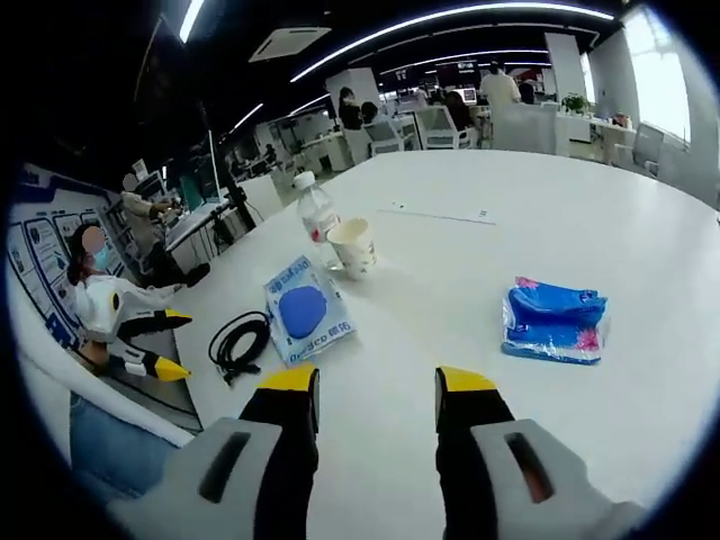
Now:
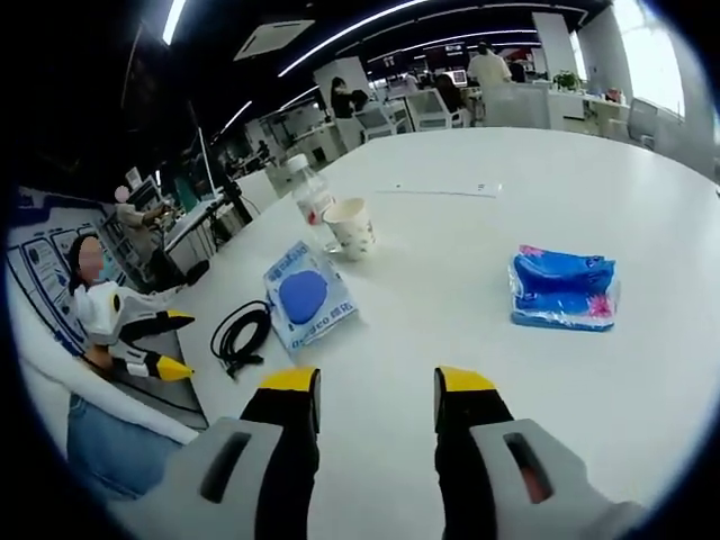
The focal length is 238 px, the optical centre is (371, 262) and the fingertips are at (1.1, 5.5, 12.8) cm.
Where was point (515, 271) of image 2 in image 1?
[509, 304]
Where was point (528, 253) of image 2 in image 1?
[523, 285]
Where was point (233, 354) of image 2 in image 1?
[230, 362]
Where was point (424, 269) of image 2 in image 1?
[422, 294]
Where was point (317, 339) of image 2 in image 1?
[315, 355]
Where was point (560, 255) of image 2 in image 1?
[555, 288]
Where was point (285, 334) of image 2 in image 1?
[283, 347]
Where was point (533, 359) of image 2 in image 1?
[520, 388]
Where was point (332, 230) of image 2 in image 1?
[335, 249]
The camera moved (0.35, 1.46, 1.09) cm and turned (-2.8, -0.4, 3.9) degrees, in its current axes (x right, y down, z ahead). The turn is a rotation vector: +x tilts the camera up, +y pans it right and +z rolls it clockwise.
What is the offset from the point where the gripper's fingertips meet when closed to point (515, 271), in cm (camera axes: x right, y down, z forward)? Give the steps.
Same point in image 1: (509, 304)
Lens distortion: too large to triangulate
Depth ≈ 22.2 cm
Right of the camera ≈ 15.6 cm
Down from the camera ≈ 1.0 cm
From the fingertips = (right, down, depth) - fingertips = (15.6, 1.0, 22.2) - (1.1, 5.5, 12.8) = (14.5, -4.5, 9.4) cm
Would the fingertips close on that exact spot? no
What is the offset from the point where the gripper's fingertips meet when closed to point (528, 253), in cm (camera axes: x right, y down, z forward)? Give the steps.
Same point in image 1: (523, 285)
Lens distortion: too large to triangulate
Depth ≈ 24.3 cm
Right of the camera ≈ 19.1 cm
Down from the camera ≈ -1.1 cm
From the fingertips = (right, down, depth) - fingertips = (19.1, -1.1, 24.3) - (1.1, 5.5, 12.8) = (18.0, -6.6, 11.5) cm
Would the fingertips close on that exact spot? no
